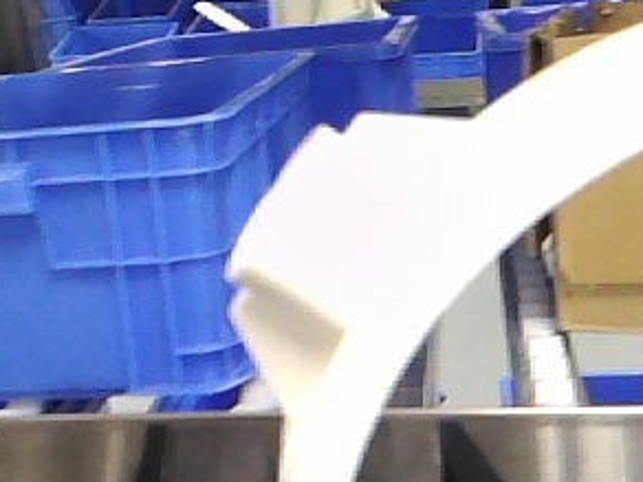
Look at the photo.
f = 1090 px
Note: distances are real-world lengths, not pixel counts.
Q1. Please estimate how far the spot at (307, 252) lies from the spot at (322, 412).
A1. They're about 1.5 centimetres apart.

Q2. Estimate the distance from the camera to the spot at (322, 412).
A2. 9.6 centimetres from the camera.

Q3. The spot at (531, 421) further away than the spot at (307, 252)?
A3. yes

Q4. How far away does the spot at (302, 181) sit from the point where this was shot?
A4. Looks like 10.8 centimetres.

Q5. Quick one: depth of the spot at (551, 450)?
A5. The depth is 56.6 centimetres.

Q6. What distance separates the spot at (624, 12) from the camera?
A6. Approximately 92.1 centimetres.

Q7. If you measured straight from the spot at (357, 135) to the spot at (302, 181) with a ruler, what would you get?
A7. Somewhere around 0.8 centimetres.

